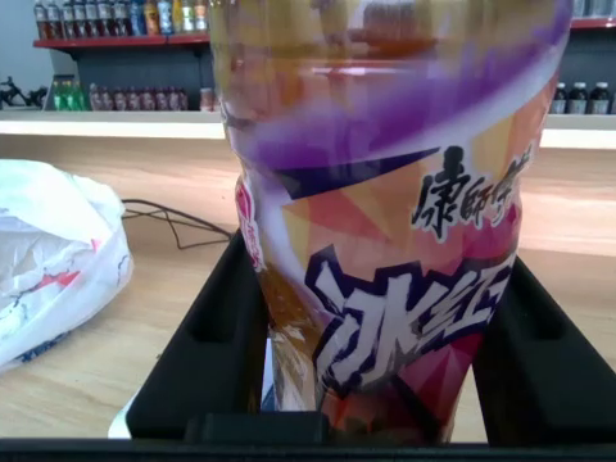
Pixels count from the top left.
<question>does the point at (58, 154) sit further than 400 mm away from the lens
Write 1 for yes and 0 for no.</question>
<answer>1</answer>
<question>Determine whether the point at (307, 356) is located at a distance greater than 200 mm from the camera. Write 1 for yes and 0 for no.</question>
<answer>0</answer>
<question>Please determine how far apart the point at (58, 154) and the point at (312, 365) are.</question>
<answer>824 mm.</answer>
